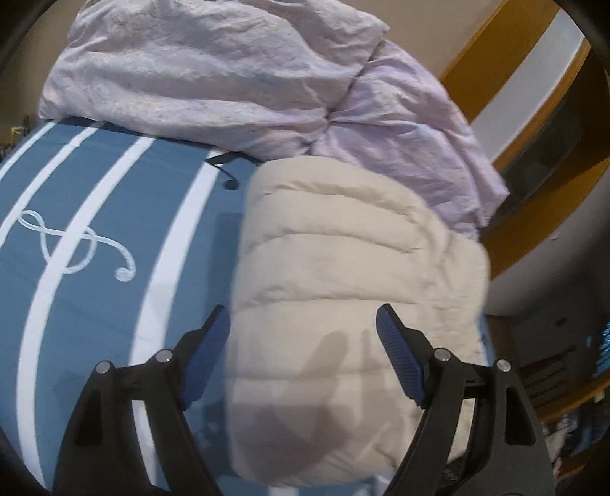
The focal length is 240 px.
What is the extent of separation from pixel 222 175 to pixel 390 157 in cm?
30.0

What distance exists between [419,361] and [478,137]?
0.731m

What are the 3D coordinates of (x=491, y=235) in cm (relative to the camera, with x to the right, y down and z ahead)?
(141.5, -10.2, 135.0)

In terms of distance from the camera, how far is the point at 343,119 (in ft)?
1.278

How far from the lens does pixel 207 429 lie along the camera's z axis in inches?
5.79

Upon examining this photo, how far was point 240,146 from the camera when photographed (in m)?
0.364

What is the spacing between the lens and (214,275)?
0.240 metres

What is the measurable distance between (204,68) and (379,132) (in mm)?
325

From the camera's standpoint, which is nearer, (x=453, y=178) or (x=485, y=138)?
(x=453, y=178)

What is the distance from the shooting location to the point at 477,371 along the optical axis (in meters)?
0.062

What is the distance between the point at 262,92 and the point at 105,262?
0.331 meters

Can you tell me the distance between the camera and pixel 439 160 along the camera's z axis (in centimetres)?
38.7

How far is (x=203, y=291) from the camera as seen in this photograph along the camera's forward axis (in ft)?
0.734

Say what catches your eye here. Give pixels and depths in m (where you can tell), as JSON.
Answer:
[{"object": "jacket", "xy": [351, 305]}, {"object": "blue bedsheet", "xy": [95, 267]}, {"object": "crumpled lilac duvet", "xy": [248, 76], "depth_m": 0.286}]

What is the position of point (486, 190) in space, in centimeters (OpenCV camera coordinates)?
(48.2, -15.5, 46.8)

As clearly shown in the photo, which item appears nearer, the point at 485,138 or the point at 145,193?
the point at 145,193

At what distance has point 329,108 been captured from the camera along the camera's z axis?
38.9cm

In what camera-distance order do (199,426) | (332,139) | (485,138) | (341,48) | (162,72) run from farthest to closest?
(485,138) → (332,139) → (341,48) → (162,72) → (199,426)
